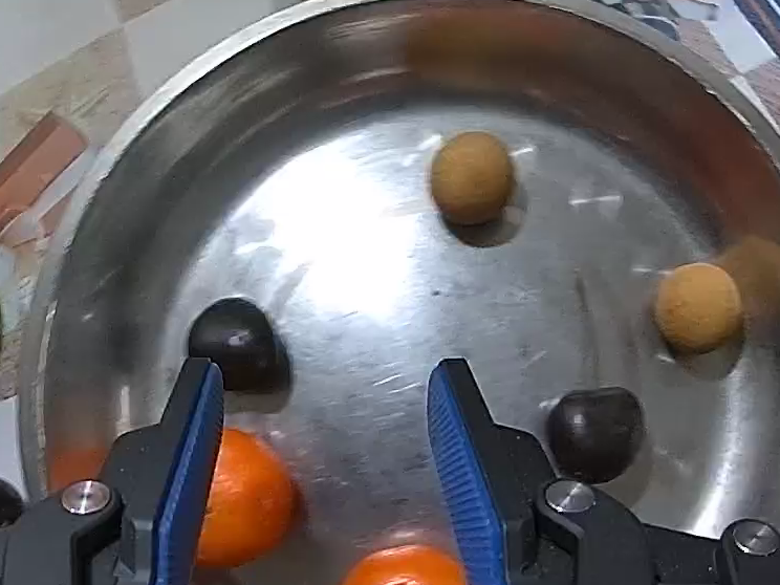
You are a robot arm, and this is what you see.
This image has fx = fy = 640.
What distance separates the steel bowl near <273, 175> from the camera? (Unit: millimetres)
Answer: 207 millimetres.
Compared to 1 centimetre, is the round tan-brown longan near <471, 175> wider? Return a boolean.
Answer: True
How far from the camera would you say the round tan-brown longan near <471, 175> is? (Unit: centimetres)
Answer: 17.5 centimetres.
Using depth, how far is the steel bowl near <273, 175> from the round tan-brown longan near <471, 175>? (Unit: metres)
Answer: 0.066 metres.
